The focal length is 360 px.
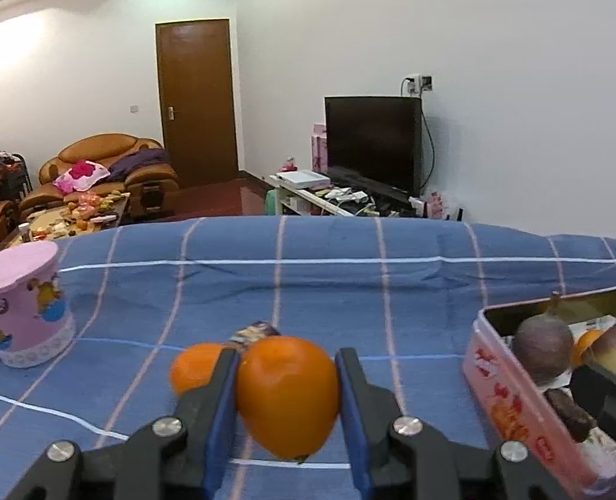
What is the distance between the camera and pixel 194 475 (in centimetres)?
6.2

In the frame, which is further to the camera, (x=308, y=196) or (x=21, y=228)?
(x=308, y=196)

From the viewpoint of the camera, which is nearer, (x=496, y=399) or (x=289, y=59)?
(x=496, y=399)

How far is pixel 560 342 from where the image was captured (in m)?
0.19

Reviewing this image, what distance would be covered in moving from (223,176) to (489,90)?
142.86 inches

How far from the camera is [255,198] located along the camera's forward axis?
3.64 m

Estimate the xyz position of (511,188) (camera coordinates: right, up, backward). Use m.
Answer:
(0.782, 0.241, -1.206)

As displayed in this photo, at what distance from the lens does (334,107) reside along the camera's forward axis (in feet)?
6.38

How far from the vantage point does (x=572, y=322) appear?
249 mm

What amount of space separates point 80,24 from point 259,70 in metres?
2.25

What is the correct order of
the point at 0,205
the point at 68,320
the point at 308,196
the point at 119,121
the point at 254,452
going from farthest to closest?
the point at 119,121 > the point at 0,205 > the point at 308,196 > the point at 68,320 > the point at 254,452

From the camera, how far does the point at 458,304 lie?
0.922 feet

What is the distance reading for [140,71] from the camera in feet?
11.26

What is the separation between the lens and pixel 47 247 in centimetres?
25.7

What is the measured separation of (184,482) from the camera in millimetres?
60

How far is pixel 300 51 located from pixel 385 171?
1485 millimetres

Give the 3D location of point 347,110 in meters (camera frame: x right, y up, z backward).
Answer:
(0.219, 0.761, -1.849)

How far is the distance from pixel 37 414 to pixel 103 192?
2.85m

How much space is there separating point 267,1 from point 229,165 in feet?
6.93

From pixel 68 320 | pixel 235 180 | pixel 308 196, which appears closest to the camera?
pixel 68 320

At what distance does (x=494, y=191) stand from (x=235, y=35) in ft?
12.52

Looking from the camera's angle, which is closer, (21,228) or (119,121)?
(21,228)

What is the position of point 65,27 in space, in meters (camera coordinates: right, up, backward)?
(-2.690, 2.611, -2.800)
